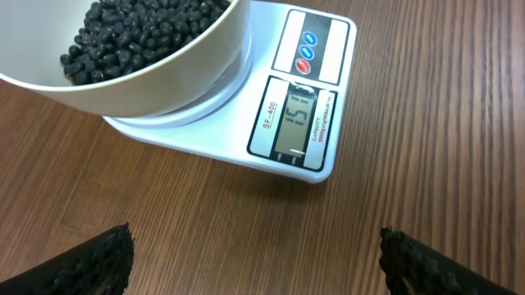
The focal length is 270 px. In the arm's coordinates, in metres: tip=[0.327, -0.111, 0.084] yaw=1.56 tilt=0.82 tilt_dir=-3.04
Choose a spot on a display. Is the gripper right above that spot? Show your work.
Display: pixel (294, 124)
Spot straight below the gripper: (280, 244)
Offset right in the picture: about 0.013 m
Offset up in the picture: about 0.085 m
Picture right, in the arm's axes = (cos(yaw), sin(yaw)) = (cos(1.56), sin(1.56)) = (0.011, 1.000)
Picture up, in the arm's axes = (-sin(yaw), cos(yaw)) = (-1.000, 0.011)
Move = offset right * picture right + offset up * picture up = 0.013 * (0.011, 1.000) + 0.085 * (-1.000, 0.011) = (-0.085, 0.014) m
New position = tip + move = (0.327, -0.111) + (-0.085, 0.014) = (0.242, -0.097) m
Length of the move = sqrt((-0.085)^2 + 0.014^2) = 0.086 m
Lined up (within 0.02 m)? 0.086 >= 0.02, so no
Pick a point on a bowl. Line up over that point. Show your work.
Bowl: pixel (41, 24)
Spot straight below the gripper: (280, 244)
Offset right in the picture: about -0.166 m
Offset up in the picture: about 0.147 m
Picture right, in the arm's axes = (cos(yaw), sin(yaw)) = (cos(1.56), sin(1.56)) = (0.011, 1.000)
Picture up, in the arm's axes = (-sin(yaw), cos(yaw)) = (-1.000, 0.011)
Move = offset right * picture right + offset up * picture up = -0.166 * (0.011, 1.000) + 0.147 * (-1.000, 0.011) = (-0.149, -0.164) m
New position = tip + move = (0.327, -0.111) + (-0.149, -0.164) = (0.178, -0.275) m
Length of the move = sqrt((-0.149)^2 + (-0.164)^2) = 0.222 m
Already lined up (within 0.02 m)? 0.222 >= 0.02, so no
